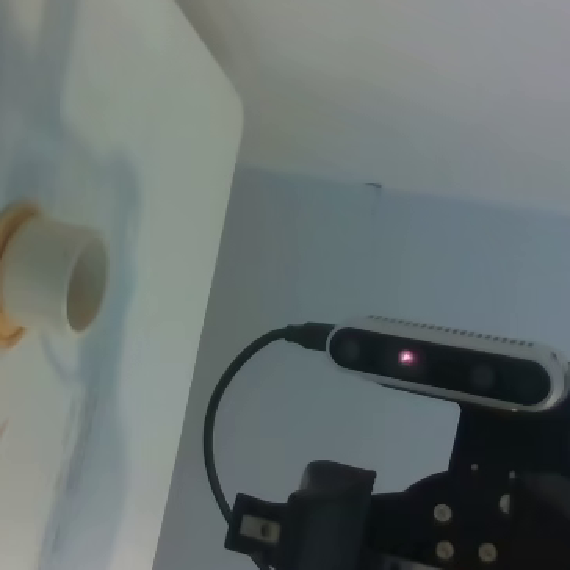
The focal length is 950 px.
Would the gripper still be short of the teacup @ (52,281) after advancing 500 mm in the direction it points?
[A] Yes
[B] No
[B]
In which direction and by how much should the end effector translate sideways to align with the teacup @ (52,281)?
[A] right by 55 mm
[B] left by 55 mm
[B]
